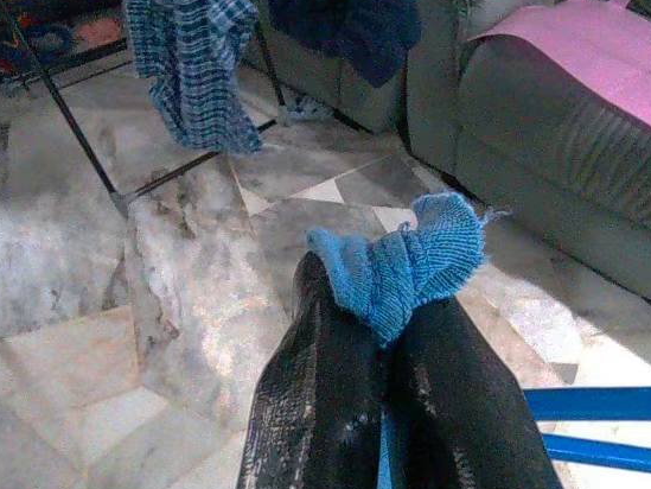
the surface at (362, 196) observed depth = 45.6 inches
distance between the surface at (58, 462) and the surface at (362, 196) = 31.2 inches
range to the surface at (58, 462) = 30.0 inches
estimated 3D distance, the surface at (348, 184) to the surface at (45, 300) = 27.3 inches
